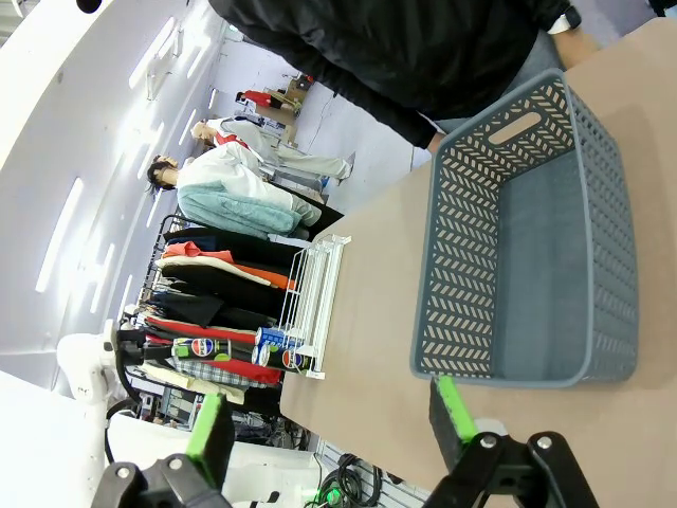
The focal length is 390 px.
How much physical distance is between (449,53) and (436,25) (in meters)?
0.058

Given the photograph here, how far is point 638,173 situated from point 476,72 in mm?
396

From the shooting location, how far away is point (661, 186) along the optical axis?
0.996 feet

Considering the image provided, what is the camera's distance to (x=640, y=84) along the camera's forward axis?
0.336 m

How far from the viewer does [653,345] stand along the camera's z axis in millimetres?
282

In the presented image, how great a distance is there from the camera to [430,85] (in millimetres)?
664

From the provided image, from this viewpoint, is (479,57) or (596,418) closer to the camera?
(596,418)

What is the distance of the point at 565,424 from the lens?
368 millimetres

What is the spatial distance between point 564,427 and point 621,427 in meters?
0.085

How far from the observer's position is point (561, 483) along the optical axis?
0.078m

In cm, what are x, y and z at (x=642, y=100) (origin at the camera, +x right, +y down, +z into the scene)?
(38.6, -20.7, 33.4)

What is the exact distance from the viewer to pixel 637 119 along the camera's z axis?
344 millimetres

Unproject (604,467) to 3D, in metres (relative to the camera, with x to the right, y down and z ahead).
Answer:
(0.281, 0.208, 0.288)

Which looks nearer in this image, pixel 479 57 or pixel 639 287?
pixel 639 287

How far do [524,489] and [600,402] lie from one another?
34.0 cm

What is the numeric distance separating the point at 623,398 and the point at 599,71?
443 millimetres

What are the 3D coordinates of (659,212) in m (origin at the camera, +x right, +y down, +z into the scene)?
(0.351, -0.058, 0.304)

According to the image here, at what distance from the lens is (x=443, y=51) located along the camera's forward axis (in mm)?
601

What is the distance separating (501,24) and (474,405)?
66.2 cm

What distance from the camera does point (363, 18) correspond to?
57.5 centimetres
